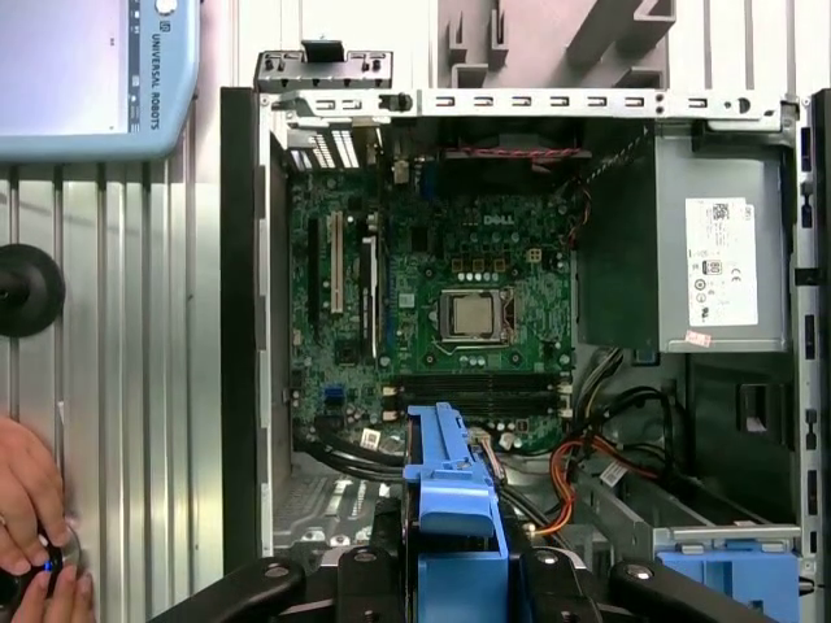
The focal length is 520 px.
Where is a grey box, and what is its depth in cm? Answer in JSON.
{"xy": [632, 291], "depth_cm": 34.6}
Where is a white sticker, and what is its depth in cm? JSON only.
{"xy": [719, 223], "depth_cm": 30.9}
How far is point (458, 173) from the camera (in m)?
0.339
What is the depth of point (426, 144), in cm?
34.7
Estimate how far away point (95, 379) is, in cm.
45.8
